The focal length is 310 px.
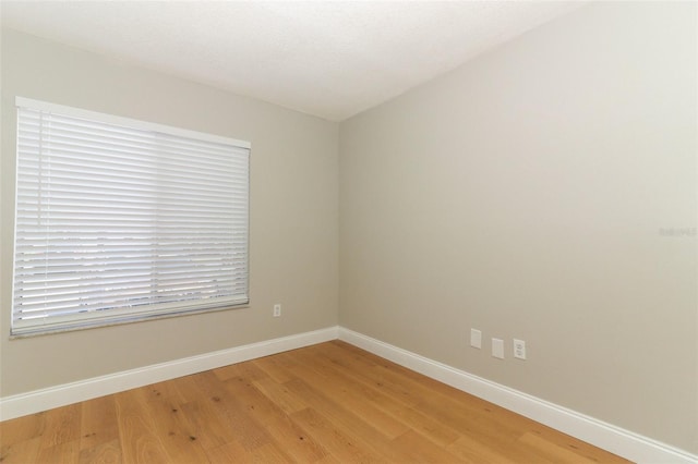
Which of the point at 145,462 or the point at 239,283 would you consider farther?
the point at 239,283

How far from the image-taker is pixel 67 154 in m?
2.18

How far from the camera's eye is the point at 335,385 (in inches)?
96.7

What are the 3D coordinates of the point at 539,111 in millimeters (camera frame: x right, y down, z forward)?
(1209, -766, 1990)

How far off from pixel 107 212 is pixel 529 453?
123 inches

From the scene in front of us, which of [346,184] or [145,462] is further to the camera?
[346,184]

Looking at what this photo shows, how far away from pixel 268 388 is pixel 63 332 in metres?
1.46

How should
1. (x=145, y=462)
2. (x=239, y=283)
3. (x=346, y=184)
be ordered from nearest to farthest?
(x=145, y=462) < (x=239, y=283) < (x=346, y=184)

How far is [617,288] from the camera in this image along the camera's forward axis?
168cm

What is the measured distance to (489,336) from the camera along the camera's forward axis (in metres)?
2.24

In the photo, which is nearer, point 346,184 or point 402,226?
point 402,226

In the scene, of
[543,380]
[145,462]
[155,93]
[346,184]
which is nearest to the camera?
[145,462]

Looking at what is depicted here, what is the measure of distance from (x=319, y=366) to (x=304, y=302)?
75 centimetres

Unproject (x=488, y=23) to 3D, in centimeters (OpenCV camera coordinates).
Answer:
(87, -130, 196)

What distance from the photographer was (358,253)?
11.1 ft

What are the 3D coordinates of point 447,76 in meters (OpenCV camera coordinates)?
(0.79, -1.25, 2.52)

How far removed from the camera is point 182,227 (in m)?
2.66

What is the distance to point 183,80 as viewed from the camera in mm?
2652

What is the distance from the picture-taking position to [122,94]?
2387mm

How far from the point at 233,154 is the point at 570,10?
8.80 feet

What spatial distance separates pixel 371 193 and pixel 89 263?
7.87 ft

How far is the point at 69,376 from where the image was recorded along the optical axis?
2.17 meters

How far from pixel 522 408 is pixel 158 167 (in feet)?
10.5
